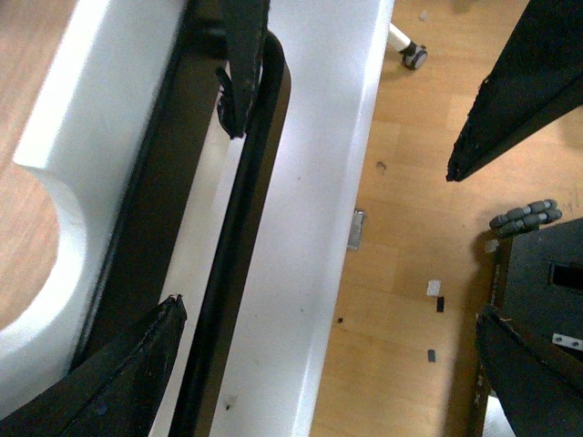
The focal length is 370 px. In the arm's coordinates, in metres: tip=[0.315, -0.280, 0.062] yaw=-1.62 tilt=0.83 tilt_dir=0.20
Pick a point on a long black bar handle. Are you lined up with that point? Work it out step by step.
Long black bar handle: pixel (238, 238)
Going straight down, the gripper lands at: (378, 325)
Error right in the picture ≈ -0.021 m
Error up in the picture ≈ 0.016 m
Picture right, in the arm's axes = (cos(yaw), sin(yaw)) = (cos(-1.62), sin(-1.62)) = (-0.049, -0.999)
Picture up, in the arm's axes = (-sin(yaw), cos(yaw)) = (0.999, -0.049)
Move = error right × picture right + error up × picture up = -0.021 × (-0.049, -0.999) + 0.016 × (0.999, -0.049) = (0.017, 0.020) m
Target = tip + move = (0.315, -0.280) + (0.017, 0.020) = (0.332, -0.260) m
Length of the move = √(0.017² + 0.020²) = 0.026 m
Lined up (within 0.02 m)? 0.026 ≥ 0.02, so no
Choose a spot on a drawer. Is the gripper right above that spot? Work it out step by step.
Drawer: pixel (63, 174)
Going straight down, the gripper lands at: (378, 325)
Error right in the picture ≈ -0.046 m
Error up in the picture ≈ 0.022 m
Picture right, in the arm's axes = (cos(yaw), sin(yaw)) = (cos(-1.62), sin(-1.62)) = (-0.049, -0.999)
Picture up, in the arm's axes = (-sin(yaw), cos(yaw)) = (0.999, -0.049)
Move = error right × picture right + error up × picture up = -0.046 × (-0.049, -0.999) + 0.022 × (0.999, -0.049) = (0.024, 0.045) m
Target = tip + move = (0.315, -0.280) + (0.024, 0.045) = (0.339, -0.235) m
Length of the move = √(0.024² + 0.045²) = 0.051 m
Lined up (within 0.02 m)? 0.051 ≥ 0.02, so no
